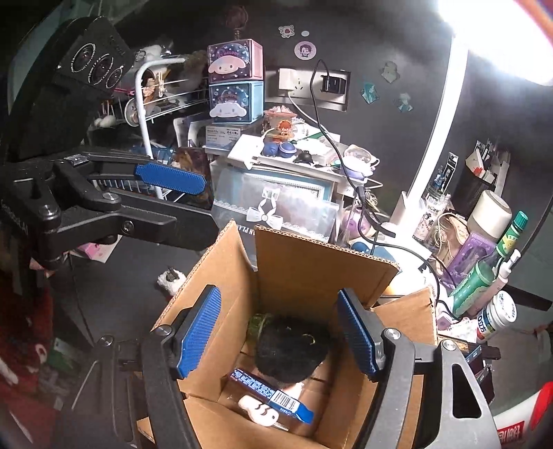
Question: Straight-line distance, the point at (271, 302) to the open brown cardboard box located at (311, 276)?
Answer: 0.089 metres

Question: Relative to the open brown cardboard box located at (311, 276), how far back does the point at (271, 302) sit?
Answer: 0.063 metres

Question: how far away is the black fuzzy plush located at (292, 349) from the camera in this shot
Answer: 0.212 metres

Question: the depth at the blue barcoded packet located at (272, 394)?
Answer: 0.189 metres

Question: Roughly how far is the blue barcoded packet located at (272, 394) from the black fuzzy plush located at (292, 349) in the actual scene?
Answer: 0.060 metres

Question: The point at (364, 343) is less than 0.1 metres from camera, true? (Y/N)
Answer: Y

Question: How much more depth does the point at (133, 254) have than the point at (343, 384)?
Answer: 0.204 metres

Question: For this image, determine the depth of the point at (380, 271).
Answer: 0.169 metres

